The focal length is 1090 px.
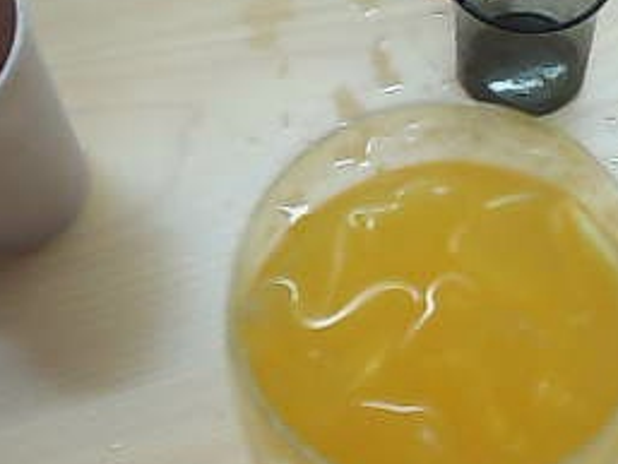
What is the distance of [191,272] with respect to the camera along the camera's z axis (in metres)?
0.39

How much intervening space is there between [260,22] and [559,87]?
120 mm

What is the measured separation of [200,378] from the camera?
369mm

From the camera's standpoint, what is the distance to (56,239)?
0.40 m

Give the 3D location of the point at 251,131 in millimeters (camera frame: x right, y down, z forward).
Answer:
(-21, -37, 407)

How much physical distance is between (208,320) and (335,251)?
20.7 centimetres

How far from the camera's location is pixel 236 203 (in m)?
0.40

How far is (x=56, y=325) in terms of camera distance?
384 mm

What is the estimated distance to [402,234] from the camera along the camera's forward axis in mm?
176

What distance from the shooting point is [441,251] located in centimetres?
17.4

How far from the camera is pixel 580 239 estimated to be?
174 millimetres

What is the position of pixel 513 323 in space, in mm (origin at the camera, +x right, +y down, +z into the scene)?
(32, 14, 168)

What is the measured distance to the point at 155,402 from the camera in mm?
368

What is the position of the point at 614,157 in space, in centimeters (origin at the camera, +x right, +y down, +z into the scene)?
(11.0, -2.7, 38.5)

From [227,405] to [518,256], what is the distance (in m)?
0.21
